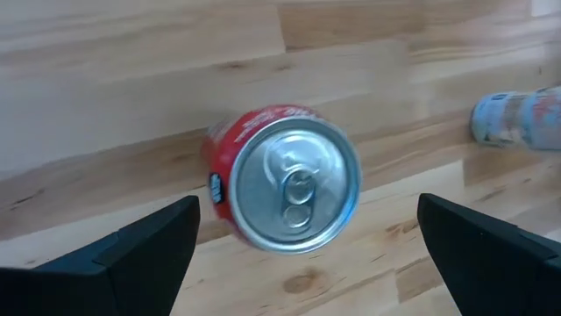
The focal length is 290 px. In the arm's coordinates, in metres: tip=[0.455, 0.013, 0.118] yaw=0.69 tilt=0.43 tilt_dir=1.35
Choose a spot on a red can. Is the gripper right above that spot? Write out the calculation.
Red can: pixel (280, 179)
Going straight down, the gripper lands at: (304, 207)
Offset right in the image ≈ -0.010 m
Offset up in the image ≈ 0.012 m
Image right, in the arm's axes = (cos(yaw), sin(yaw)) = (cos(0.69), sin(0.69)) = (0.771, 0.637)
Image up, in the arm's axes = (-sin(yaw), cos(yaw)) = (-0.637, 0.771)
Move = offset right × image right + offset up × image up = -0.010 × (0.771, 0.637) + 0.012 × (-0.637, 0.771) = (-0.015, 0.003) m
New position = tip + move = (0.455, 0.013) + (-0.015, 0.003) = (0.440, 0.016) m
Length of the move = √((-0.015)² + 0.003²) = 0.015 m
Lined up (within 0.02 m)? 0.015 < 0.02, so yes
